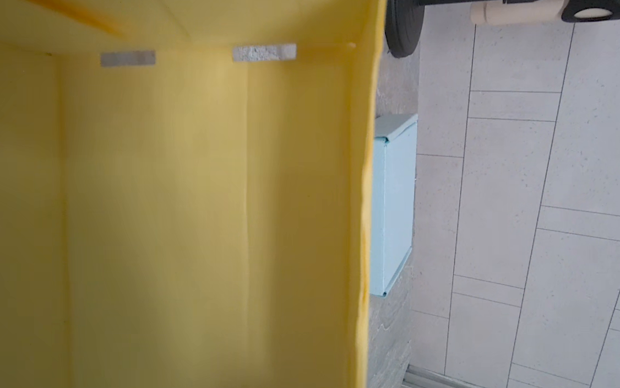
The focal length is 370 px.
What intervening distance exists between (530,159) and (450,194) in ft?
0.441

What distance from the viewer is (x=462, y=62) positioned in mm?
538

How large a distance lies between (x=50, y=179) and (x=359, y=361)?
112 mm

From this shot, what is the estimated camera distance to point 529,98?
513 millimetres

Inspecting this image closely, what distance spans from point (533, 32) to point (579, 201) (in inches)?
9.66

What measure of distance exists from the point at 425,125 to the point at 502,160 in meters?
0.132

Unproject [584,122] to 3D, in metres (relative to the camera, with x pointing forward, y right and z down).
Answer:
(0.488, 0.388, -0.093)

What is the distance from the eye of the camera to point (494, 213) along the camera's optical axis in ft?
1.945

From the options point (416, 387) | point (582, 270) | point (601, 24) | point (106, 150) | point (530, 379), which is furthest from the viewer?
point (416, 387)

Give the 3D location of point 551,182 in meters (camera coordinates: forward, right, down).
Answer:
(0.534, 0.372, -0.015)

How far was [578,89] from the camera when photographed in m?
0.479

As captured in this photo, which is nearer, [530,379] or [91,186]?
[91,186]

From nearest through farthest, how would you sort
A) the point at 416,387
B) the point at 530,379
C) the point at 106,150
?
the point at 106,150
the point at 530,379
the point at 416,387

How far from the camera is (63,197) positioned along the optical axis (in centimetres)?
13.2

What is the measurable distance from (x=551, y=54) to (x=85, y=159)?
1.839 ft

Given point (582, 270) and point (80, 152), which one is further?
point (582, 270)

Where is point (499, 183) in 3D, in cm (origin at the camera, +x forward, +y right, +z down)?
(57.2, 30.8, -1.4)

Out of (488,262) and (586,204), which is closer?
(586,204)

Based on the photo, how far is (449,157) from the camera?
0.597 metres

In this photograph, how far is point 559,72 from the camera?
19.05 inches

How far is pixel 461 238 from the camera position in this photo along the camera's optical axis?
63.6 cm

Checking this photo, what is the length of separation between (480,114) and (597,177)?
18.9 cm

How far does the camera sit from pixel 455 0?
0.391 metres
